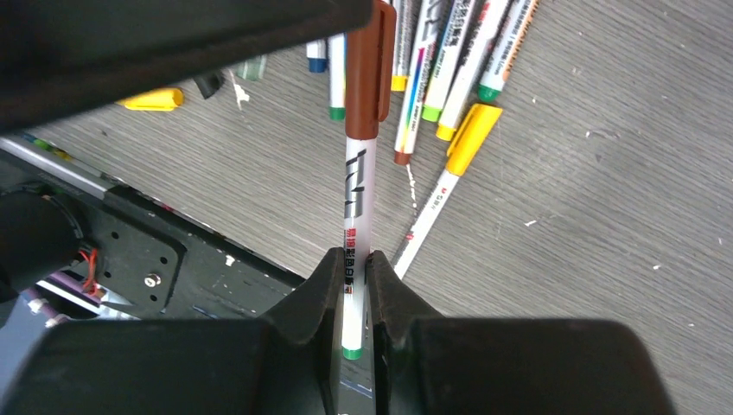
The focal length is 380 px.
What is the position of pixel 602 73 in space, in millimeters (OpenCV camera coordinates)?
(122, -70, 187)

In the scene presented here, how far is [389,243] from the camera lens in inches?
9.71

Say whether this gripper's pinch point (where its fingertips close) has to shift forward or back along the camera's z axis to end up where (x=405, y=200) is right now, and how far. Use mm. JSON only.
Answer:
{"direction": "forward", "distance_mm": 83}

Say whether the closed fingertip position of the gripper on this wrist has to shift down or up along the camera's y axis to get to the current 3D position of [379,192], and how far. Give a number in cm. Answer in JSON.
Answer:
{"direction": "up", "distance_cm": 3.0}

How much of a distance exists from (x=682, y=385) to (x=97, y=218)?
1.396ft

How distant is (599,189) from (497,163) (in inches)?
2.32

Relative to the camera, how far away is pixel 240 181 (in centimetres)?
24.7

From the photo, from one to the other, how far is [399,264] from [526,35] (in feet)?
0.485

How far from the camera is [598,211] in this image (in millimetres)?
215

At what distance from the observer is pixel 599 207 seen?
21.4cm

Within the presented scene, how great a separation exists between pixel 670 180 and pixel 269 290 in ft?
0.855

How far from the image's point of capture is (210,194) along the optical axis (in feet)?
0.837

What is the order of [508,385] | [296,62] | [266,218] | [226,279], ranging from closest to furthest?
[508,385] < [296,62] < [266,218] < [226,279]

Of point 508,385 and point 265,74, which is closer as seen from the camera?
point 508,385

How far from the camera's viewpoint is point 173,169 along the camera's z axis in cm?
25.3

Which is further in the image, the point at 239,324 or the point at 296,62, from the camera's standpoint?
the point at 296,62

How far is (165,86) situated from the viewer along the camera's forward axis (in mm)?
49

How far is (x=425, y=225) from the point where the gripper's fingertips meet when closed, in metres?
0.091

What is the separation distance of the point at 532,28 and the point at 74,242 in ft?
1.058

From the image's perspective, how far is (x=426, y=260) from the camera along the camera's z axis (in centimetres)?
24.7

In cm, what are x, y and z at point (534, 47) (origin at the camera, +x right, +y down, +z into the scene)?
(8.7, -8.3, 18.8)

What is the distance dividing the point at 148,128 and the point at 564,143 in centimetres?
25.5

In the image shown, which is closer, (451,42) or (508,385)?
(508,385)

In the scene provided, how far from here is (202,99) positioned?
0.229m

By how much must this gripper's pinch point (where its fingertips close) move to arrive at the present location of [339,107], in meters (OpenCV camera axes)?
(-0.010, -0.076, 0.057)

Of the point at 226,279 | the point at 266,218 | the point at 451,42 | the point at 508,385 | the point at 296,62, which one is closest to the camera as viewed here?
the point at 508,385

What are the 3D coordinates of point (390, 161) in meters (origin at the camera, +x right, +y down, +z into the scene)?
(0.017, -0.030, 0.224)
